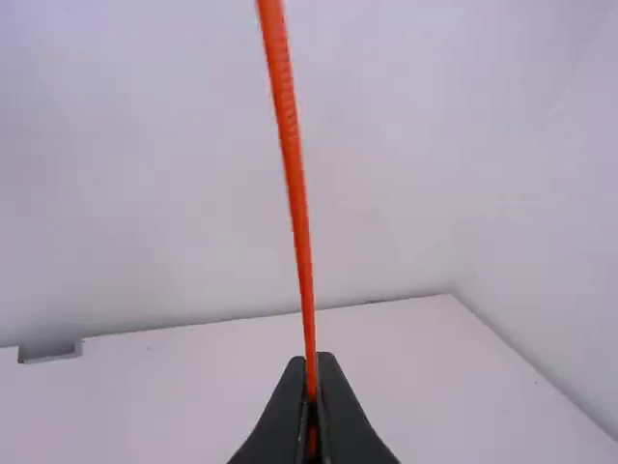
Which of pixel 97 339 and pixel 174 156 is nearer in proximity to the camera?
pixel 174 156

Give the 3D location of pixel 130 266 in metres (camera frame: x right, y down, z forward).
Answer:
(-0.236, 0.039, 0.496)

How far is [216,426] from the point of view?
1.470ft

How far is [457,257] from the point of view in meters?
0.869

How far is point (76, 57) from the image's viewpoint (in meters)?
0.356

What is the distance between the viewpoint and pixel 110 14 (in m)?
0.350

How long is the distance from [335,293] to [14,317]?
0.492 meters

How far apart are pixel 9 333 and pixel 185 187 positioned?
11.16 inches

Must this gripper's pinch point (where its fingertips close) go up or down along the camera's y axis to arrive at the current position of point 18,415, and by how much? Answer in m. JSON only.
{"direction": "down", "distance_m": 0.153}

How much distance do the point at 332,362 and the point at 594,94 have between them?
2.706ft

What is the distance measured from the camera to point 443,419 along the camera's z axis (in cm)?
56.4

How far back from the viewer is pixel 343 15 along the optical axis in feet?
1.512

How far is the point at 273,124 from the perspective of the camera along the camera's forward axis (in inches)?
19.26

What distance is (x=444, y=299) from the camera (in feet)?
2.902

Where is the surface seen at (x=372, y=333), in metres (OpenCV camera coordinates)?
(0.113, 0.176, 0.693)

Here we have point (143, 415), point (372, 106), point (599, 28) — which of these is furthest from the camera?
point (599, 28)

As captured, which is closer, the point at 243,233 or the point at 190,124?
the point at 190,124

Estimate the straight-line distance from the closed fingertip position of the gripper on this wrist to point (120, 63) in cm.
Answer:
39.7

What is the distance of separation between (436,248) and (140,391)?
2.035 feet

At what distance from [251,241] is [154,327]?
0.640 ft

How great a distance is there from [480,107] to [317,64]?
33.8cm

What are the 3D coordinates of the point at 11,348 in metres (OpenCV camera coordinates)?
(-0.364, 0.136, 0.456)

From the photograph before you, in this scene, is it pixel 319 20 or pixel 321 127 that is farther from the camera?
pixel 321 127

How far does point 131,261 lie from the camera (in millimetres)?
494

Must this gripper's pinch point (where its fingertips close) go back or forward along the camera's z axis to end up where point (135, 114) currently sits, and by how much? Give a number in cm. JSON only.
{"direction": "forward", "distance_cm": 31.1}

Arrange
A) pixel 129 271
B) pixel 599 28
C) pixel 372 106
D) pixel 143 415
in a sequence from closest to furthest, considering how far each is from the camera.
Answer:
pixel 143 415, pixel 129 271, pixel 372 106, pixel 599 28

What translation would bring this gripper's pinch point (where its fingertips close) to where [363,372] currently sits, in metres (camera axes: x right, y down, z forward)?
(0.084, 0.181, 0.504)
